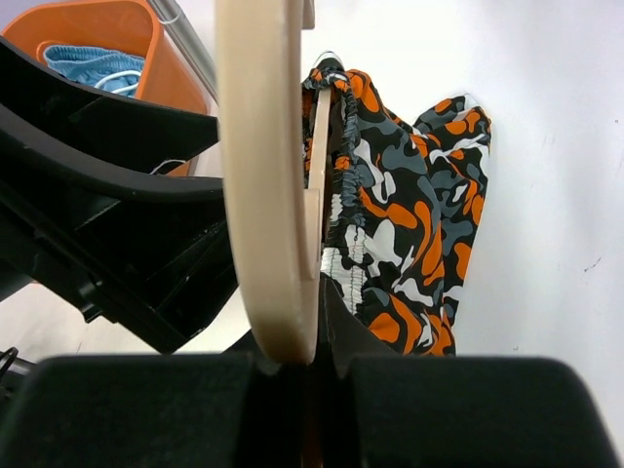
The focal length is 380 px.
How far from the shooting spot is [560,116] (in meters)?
0.489

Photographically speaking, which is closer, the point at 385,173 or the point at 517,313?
the point at 385,173

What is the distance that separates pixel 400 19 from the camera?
588 mm

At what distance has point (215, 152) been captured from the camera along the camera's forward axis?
59.5 cm

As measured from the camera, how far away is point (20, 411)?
31 millimetres

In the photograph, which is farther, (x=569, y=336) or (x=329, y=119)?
(x=569, y=336)

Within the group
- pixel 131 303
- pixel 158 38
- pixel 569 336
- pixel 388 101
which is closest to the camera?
pixel 131 303

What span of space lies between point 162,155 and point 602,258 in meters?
0.475

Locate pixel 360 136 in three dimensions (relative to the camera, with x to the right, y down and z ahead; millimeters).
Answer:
(27, -63, 234)

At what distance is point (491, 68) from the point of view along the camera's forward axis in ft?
1.736

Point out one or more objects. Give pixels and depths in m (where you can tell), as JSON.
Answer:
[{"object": "shorts", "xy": [400, 215], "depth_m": 0.260}, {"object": "bin", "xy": [98, 19], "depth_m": 0.534}, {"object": "hanger", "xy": [263, 194]}]

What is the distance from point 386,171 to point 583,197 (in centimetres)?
34.1

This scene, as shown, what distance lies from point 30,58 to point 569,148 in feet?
1.781

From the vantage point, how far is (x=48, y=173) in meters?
0.099

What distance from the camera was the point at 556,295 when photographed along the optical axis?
17.10 inches

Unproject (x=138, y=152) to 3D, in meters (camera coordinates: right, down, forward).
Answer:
(-0.096, -0.046, 0.205)

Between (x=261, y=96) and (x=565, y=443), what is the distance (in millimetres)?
48

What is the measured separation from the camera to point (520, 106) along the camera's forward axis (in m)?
0.505
